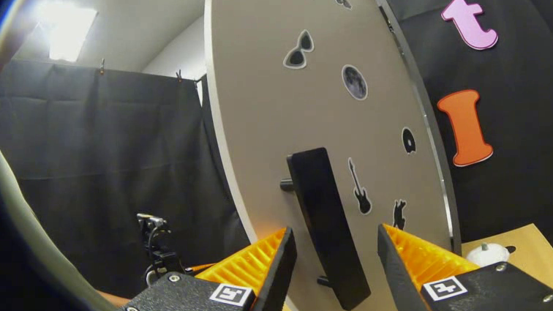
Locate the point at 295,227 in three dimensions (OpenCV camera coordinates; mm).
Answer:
(11, 56, 154)

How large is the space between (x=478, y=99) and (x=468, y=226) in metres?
0.492

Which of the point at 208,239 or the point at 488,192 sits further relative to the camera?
the point at 208,239

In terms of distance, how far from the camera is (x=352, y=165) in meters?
0.201

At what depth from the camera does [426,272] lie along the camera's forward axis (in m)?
0.076

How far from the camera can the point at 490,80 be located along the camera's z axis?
0.463 meters

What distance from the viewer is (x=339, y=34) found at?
23.9 centimetres

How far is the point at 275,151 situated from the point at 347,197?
0.262 ft

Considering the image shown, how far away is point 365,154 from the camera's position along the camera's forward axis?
0.216 m

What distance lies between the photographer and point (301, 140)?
0.174 meters

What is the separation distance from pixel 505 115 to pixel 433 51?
34.8 cm

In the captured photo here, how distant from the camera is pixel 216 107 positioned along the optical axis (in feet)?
0.463

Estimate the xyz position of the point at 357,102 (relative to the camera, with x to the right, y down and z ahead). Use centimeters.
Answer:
(8.3, -6.1, 22.6)

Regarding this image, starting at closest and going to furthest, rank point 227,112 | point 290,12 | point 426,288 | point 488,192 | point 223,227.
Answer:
1. point 426,288
2. point 227,112
3. point 290,12
4. point 488,192
5. point 223,227

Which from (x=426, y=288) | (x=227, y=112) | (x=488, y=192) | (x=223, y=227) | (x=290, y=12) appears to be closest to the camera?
(x=426, y=288)

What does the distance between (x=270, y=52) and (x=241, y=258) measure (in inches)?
6.50

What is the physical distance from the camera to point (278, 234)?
0.141m

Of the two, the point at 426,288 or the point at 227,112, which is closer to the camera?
the point at 426,288

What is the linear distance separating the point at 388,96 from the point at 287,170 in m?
0.200

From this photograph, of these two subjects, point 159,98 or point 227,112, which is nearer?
point 227,112

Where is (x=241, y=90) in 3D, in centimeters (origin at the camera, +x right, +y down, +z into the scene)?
(-2.5, -4.8, 15.0)

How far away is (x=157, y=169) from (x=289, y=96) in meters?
1.160

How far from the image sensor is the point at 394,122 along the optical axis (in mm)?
265
